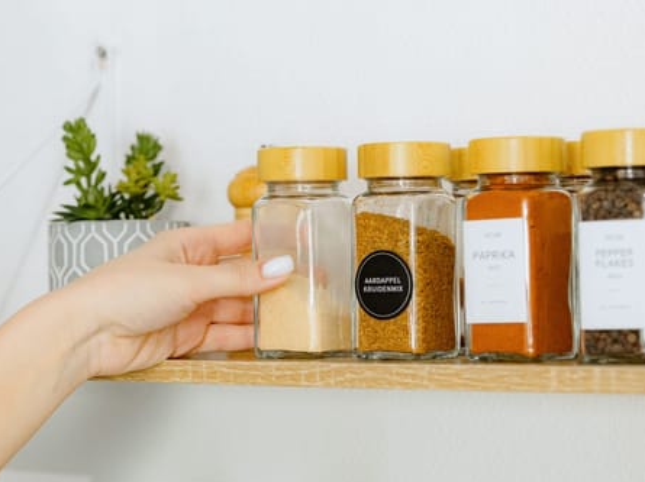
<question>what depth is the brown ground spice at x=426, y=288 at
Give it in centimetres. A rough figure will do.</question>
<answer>I'd say 83 cm.</answer>
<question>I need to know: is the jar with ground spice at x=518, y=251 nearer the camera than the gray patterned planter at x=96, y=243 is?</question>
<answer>Yes.</answer>
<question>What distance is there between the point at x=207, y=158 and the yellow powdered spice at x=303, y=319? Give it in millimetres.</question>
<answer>They're about 215 mm apart.</answer>
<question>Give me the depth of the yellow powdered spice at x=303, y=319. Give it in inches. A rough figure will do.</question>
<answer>That's 34 in.</answer>
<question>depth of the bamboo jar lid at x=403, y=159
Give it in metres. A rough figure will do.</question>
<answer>Approximately 0.83 m.</answer>
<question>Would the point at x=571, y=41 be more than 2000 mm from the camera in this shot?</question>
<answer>No.</answer>
